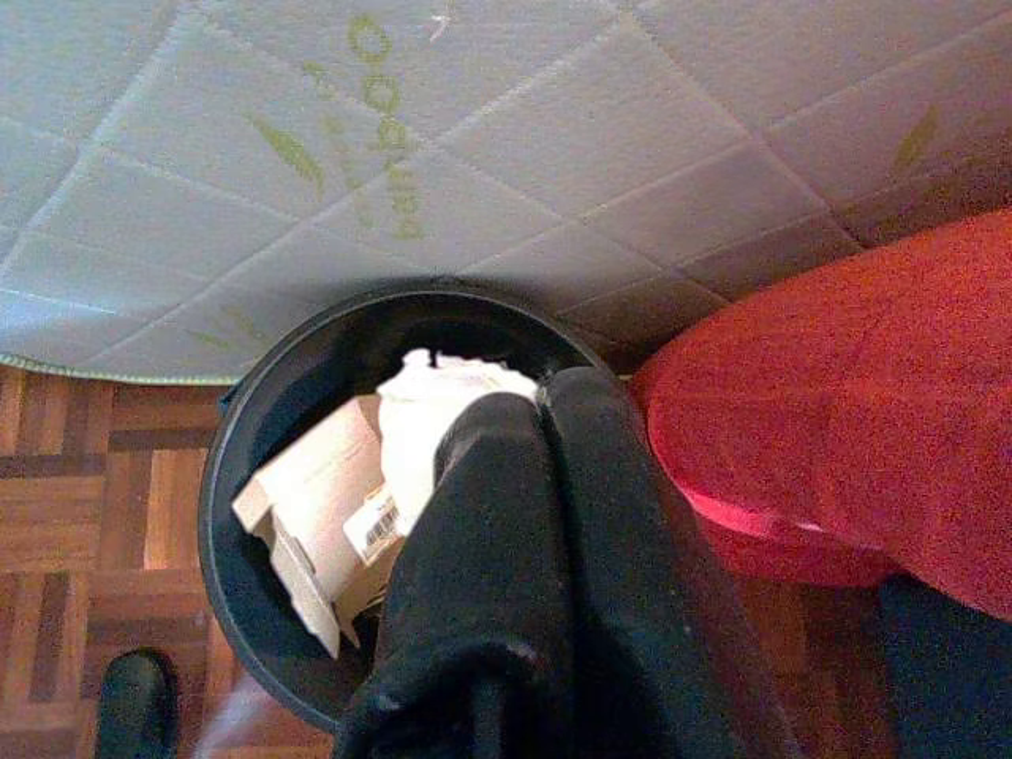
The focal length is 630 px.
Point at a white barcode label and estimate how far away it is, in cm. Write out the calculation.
Position in the image: (370, 528)
Opposite edges: (352, 545), (394, 506)
Span in the image = √((394 - 352)² + (545 - 506)²) = 57 px
Physical span ≈ 4.6 cm
Depth = focal length × physical span / span in the image = 630 × 4.6 / 57 = 50.8 cm
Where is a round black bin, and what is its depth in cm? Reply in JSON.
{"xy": [290, 671], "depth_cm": 41.2}
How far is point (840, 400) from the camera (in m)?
0.237
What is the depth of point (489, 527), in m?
0.060
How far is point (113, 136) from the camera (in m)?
0.256
